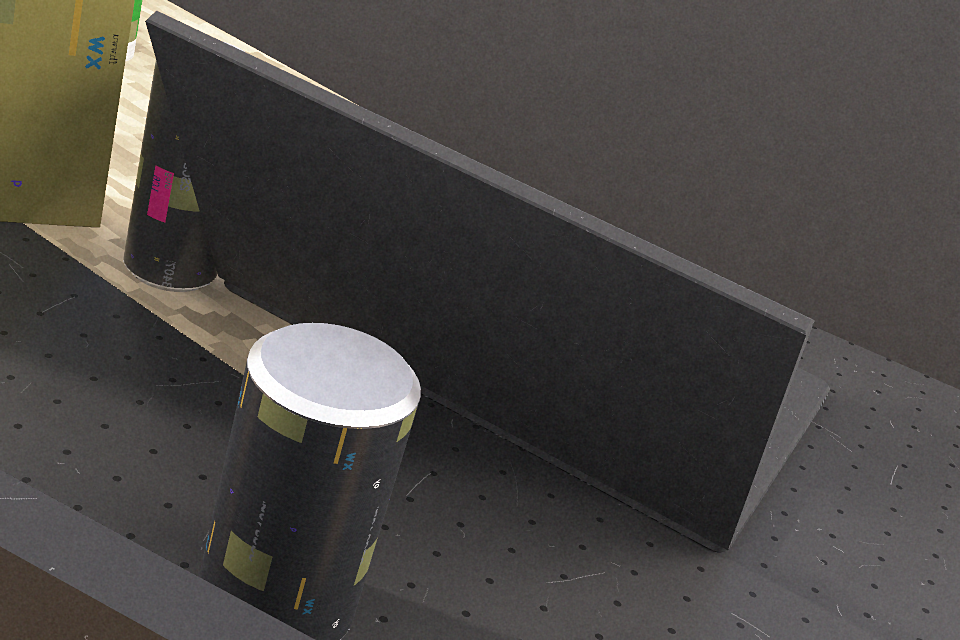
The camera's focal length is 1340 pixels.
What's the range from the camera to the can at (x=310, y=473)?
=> Close to 0.483 m.
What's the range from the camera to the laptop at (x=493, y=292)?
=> Close to 0.607 m.
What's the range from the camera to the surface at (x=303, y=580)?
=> Close to 0.508 m.
